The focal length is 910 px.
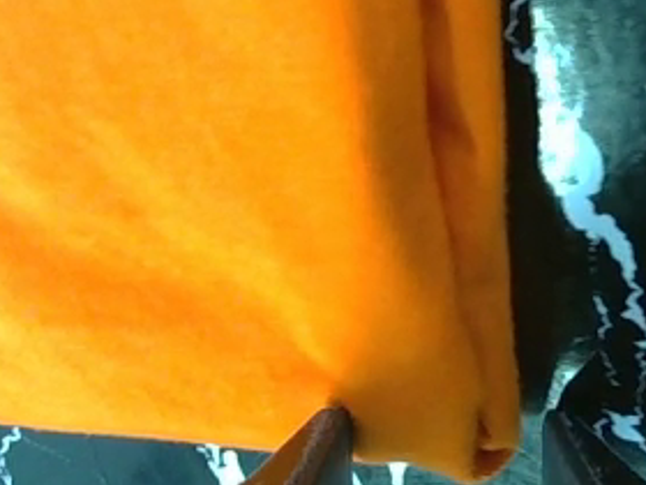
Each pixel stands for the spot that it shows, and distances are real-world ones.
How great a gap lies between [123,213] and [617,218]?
0.08 meters

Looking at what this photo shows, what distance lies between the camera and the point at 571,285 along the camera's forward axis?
135 mm

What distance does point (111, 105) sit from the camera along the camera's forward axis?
150 mm

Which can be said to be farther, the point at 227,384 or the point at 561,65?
the point at 227,384

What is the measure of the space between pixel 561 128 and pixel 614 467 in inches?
1.90

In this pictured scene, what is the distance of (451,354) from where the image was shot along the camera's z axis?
13.3 centimetres

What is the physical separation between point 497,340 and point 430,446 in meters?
0.02

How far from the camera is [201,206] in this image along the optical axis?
0.477 feet

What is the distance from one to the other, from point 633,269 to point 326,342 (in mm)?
48

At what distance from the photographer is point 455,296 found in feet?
0.44

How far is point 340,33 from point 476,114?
0.02 meters

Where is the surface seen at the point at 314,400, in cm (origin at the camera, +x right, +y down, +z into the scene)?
(-0.1, 2.6, 14.6)

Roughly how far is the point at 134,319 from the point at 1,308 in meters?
0.03

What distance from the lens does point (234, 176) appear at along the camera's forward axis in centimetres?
14.0

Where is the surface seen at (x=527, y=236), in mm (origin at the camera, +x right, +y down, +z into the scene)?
(31, -1, 137)

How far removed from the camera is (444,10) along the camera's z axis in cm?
12.3

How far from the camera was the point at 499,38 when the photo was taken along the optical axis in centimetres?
12.7

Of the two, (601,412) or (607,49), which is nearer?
(607,49)

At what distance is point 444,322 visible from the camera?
132 mm

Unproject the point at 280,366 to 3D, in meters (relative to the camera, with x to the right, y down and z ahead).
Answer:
(-0.007, 0.020, 0.147)

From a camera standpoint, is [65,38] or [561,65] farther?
[65,38]
